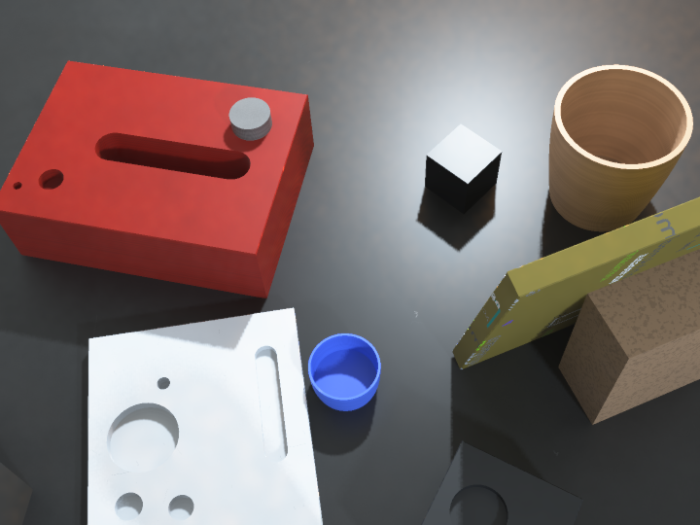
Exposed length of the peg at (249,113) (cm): 1.0
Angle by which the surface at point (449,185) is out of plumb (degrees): 0
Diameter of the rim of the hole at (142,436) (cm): 3.8
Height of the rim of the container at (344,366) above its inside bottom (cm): 1.6
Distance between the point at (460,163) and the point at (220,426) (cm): 20.4
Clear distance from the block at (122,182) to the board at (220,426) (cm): 1.4
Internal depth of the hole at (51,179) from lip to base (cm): 0.8
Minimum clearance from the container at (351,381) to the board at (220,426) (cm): 0.4
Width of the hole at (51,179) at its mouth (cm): 1.5
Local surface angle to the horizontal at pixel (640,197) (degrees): 83
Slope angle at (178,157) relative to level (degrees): 90
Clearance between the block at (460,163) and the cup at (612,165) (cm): 2.7
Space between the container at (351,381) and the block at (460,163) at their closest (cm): 11.2
